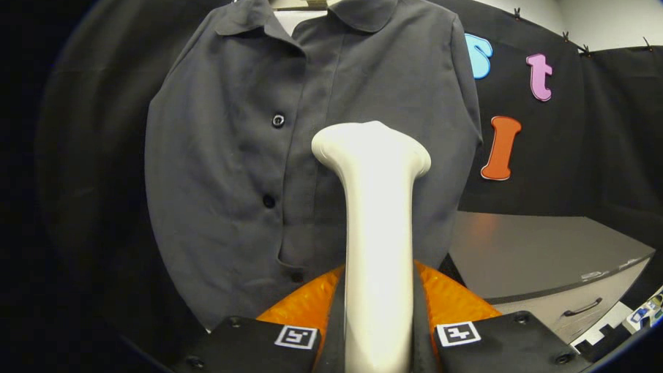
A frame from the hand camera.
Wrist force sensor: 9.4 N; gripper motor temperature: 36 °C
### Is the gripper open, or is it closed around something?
It is closed around a cream-coloured handle.

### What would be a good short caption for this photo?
Gripper holding a steamer before a dark shirt

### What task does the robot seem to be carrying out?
Steaming a hanging shirt

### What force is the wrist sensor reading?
The wrist force sensor reads 9.4 N.

### Check: the cream garment steamer at pixel [376, 247] nearer than 0.2 meters to camera?
Yes

